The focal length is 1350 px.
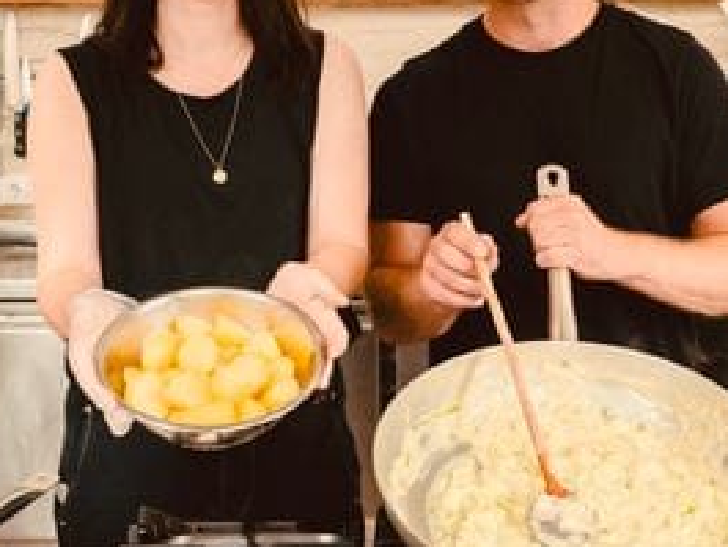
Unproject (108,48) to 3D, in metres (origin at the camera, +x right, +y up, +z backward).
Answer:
(-0.38, 0.34, -2.02)

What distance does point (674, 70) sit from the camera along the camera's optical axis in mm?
2043

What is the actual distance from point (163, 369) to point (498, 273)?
71 cm

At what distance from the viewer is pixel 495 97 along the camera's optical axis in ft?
6.74

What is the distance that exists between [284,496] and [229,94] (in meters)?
0.61

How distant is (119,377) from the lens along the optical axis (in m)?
1.55

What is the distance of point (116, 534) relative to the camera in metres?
2.01

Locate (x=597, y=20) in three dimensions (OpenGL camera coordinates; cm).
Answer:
(36, 39, -209)

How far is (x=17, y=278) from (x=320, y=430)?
4.46ft

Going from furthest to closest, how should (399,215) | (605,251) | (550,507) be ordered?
(399,215)
(605,251)
(550,507)

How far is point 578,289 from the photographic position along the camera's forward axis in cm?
205

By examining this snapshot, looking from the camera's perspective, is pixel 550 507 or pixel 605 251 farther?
pixel 605 251

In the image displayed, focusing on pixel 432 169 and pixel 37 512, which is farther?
pixel 37 512

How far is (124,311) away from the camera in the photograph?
1599 millimetres

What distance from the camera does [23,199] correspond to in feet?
12.3

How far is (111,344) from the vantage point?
1.55m

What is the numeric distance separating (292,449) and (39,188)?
0.54 metres

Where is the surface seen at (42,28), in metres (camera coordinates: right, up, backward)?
(-0.93, 0.71, -3.89)

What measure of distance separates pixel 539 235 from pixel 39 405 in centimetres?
185

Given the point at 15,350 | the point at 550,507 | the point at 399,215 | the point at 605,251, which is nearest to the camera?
the point at 550,507

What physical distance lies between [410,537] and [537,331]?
796 millimetres

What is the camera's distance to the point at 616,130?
203 cm

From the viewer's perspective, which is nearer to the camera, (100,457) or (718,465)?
(718,465)
